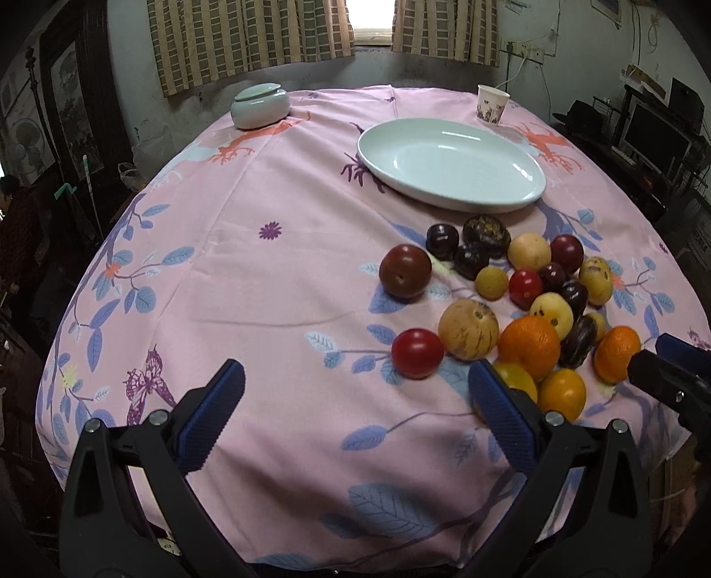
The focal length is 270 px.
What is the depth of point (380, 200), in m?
0.287
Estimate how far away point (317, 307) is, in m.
0.209
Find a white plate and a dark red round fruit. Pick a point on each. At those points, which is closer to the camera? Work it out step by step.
White plate: pixel (440, 163), depth ≈ 34.0 cm
Dark red round fruit: pixel (418, 350), depth ≈ 15.8 cm
Depths: 15.8 < 34.0
Closer to the camera: dark red round fruit
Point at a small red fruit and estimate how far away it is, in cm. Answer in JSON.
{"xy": [524, 283], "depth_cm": 18.6}
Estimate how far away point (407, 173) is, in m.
0.322
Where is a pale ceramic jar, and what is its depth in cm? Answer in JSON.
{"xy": [260, 105], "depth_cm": 46.3}
